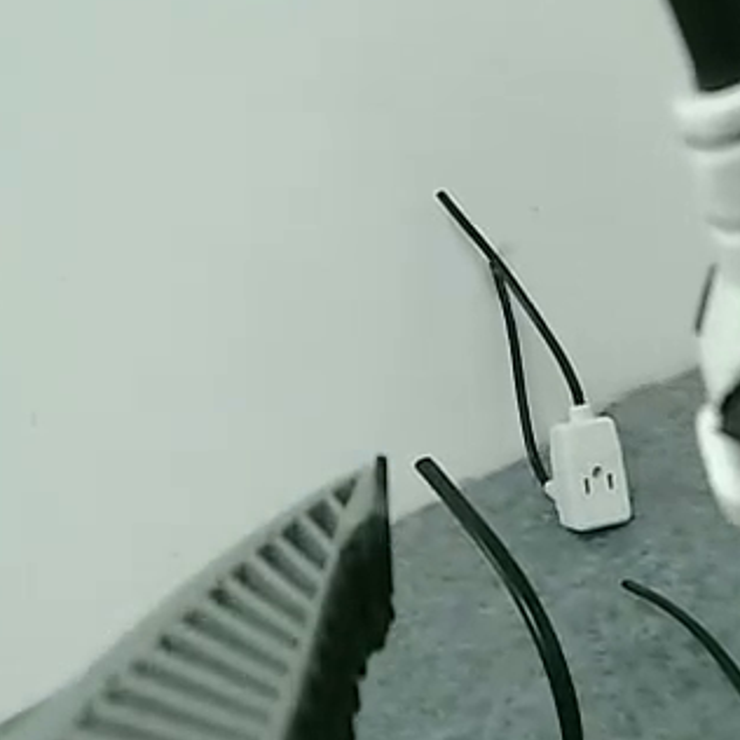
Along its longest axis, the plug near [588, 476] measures 2.3 inches.
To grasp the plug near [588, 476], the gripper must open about 1.4 inches.
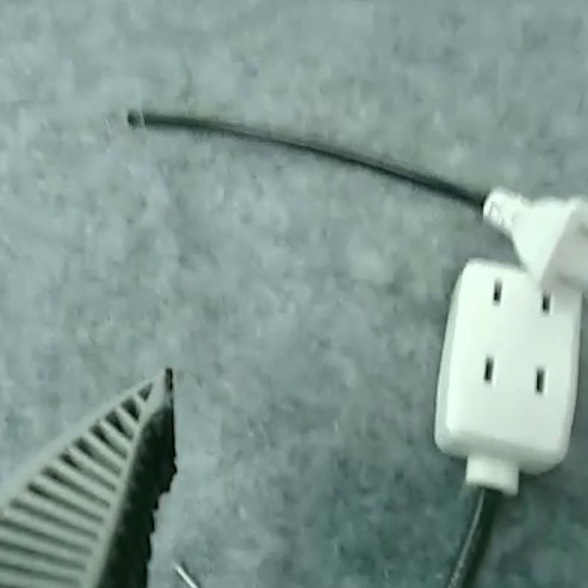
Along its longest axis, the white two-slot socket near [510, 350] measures 2.1 inches.
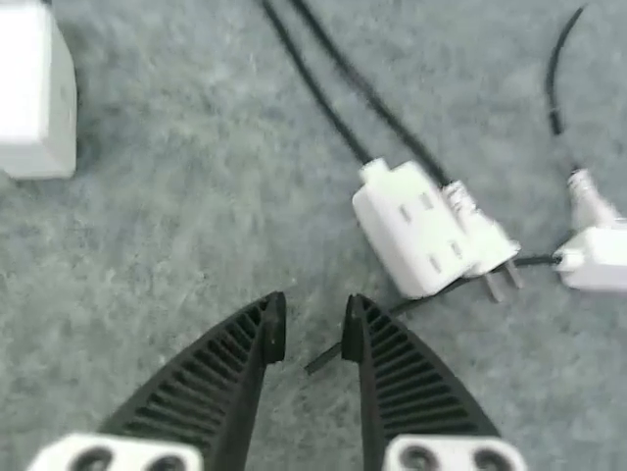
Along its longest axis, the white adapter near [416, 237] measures 2.3 inches.
